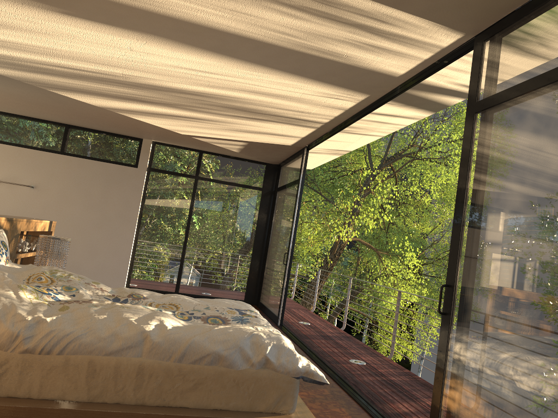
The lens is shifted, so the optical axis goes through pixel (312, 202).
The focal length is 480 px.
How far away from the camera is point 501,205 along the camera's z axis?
2.39 metres

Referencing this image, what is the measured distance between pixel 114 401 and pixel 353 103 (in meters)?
3.16

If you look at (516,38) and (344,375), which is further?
(344,375)

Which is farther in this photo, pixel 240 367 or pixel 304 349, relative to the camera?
pixel 304 349

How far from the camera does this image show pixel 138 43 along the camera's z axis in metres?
2.99

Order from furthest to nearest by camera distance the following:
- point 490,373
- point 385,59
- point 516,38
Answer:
point 385,59 > point 516,38 > point 490,373

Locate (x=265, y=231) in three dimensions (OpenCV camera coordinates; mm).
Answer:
(-826, 523, 8444)

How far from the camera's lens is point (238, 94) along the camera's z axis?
13.5 feet

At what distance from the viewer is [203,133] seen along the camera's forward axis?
227 inches

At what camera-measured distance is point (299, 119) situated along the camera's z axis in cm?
506

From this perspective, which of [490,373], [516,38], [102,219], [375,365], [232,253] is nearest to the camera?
[490,373]

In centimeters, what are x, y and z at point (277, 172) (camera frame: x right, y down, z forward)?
(-62, -53, 856)

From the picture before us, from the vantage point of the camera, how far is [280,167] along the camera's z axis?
8.27 metres

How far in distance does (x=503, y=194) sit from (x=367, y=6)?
3.88ft

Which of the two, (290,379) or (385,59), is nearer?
(290,379)

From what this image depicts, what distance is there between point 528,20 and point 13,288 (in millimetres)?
2919

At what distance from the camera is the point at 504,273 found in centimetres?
228

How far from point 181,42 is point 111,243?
18.1ft

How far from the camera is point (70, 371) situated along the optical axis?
2.11 meters

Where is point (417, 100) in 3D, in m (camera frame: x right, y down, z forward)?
(0.95, -0.91, 4.36)

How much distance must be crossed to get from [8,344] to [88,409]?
1.44ft

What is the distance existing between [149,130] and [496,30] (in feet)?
15.4

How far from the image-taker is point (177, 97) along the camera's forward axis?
4.22 metres
